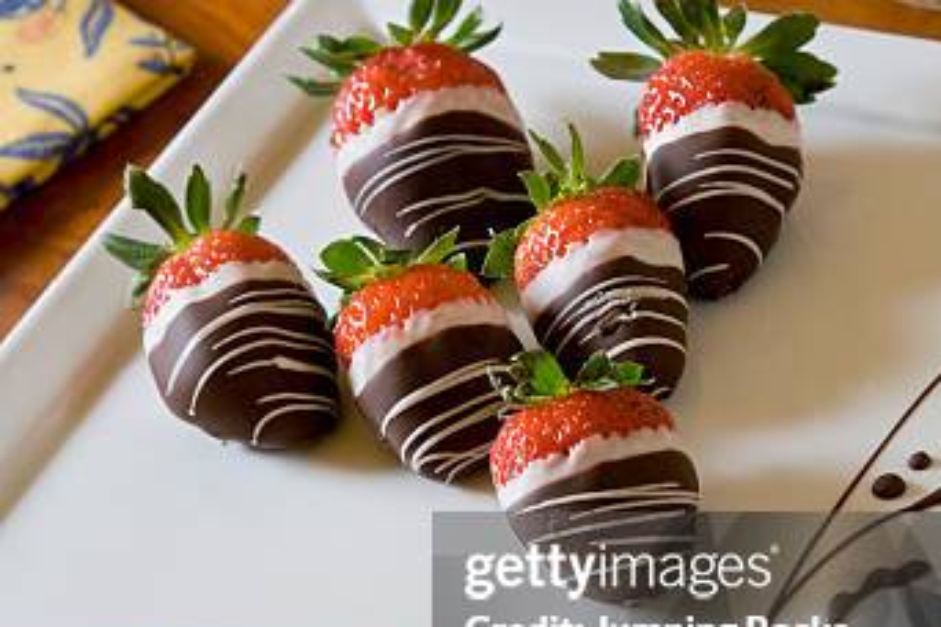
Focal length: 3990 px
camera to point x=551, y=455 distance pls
63.0 centimetres

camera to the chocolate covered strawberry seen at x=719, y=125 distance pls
68.6 centimetres

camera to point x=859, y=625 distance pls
62.1 centimetres

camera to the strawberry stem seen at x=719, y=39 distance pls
71.0 centimetres

